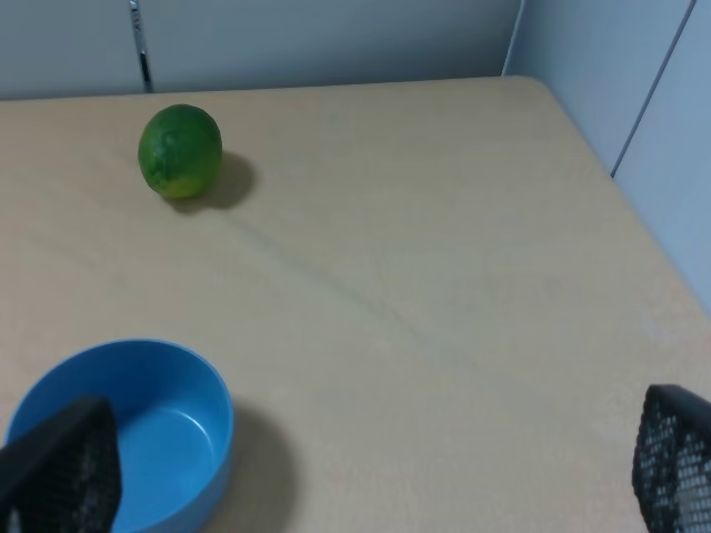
far object the surface at <129, 402> vs the surface at <19, 476>: The surface at <129, 402>.
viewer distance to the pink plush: Not in the image.
more distant of the surface at <494, 441> / the surface at <272, 63>: The surface at <272, 63>.
green fruit in frame: Yes.
